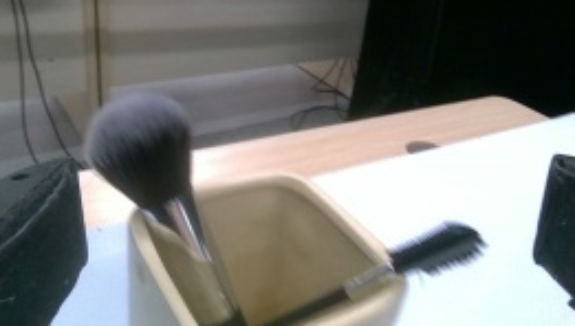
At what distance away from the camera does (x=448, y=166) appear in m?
0.461

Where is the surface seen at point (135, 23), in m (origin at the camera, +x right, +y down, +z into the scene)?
(-0.448, -0.412, 1.361)

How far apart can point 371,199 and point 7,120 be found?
139.0cm

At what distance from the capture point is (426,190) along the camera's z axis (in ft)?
1.379

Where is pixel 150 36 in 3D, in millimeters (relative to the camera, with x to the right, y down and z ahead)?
(-416, -385, 1409)

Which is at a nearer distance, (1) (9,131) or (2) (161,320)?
(2) (161,320)

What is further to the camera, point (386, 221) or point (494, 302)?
point (386, 221)

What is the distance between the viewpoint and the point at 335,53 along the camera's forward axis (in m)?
1.890

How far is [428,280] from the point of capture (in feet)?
1.072

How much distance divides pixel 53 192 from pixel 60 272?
0.53 inches

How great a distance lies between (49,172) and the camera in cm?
8.0

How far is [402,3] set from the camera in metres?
1.379

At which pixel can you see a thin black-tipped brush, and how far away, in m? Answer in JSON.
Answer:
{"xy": [435, 247], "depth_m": 0.154}

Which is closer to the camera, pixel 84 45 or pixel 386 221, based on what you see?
pixel 386 221

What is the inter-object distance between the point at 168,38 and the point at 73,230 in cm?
145.8

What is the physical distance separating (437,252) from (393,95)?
4.824 feet

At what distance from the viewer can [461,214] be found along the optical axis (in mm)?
397

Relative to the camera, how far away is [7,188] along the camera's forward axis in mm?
75
